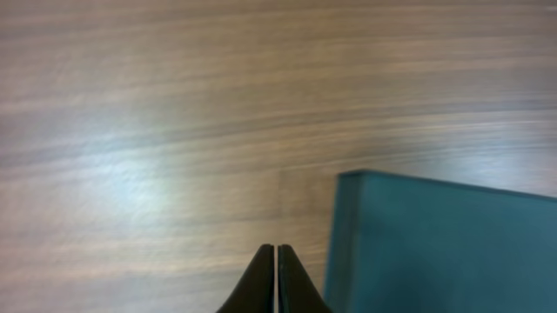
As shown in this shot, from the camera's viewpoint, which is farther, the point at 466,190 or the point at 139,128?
the point at 139,128

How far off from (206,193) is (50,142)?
17.7 cm

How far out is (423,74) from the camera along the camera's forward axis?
1.074 ft

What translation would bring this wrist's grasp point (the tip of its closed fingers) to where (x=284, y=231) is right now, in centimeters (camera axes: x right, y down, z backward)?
(0.7, 4.6, -20.8)

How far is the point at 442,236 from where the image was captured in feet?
0.75

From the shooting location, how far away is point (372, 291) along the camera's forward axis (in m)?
0.22

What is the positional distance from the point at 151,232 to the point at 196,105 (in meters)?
0.14

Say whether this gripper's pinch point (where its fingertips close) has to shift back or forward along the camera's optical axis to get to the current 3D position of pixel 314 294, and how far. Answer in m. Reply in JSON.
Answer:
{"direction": "back", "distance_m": 0.034}

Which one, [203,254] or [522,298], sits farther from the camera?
[203,254]

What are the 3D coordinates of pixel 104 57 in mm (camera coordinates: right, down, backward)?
(-193, -111, -311)

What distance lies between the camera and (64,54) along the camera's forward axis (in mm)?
309

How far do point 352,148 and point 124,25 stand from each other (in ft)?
0.96

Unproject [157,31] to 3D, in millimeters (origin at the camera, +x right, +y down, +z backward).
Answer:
(-137, -142, -317)

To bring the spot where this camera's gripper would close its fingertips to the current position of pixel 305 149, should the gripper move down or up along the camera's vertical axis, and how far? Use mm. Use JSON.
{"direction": "up", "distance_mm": 42}

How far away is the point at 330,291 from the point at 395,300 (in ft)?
0.24

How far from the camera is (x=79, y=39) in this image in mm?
312

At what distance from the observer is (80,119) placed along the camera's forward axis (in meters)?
0.30

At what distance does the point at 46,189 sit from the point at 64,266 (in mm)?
82

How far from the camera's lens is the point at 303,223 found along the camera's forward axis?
0.30 m

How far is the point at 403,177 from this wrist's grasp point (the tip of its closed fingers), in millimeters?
171

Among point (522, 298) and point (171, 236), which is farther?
point (171, 236)

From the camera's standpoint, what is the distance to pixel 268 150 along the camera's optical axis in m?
0.31

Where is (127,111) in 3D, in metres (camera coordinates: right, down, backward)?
(-0.165, -0.050, -0.307)

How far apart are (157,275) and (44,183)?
0.506 feet

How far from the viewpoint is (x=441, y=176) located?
317mm
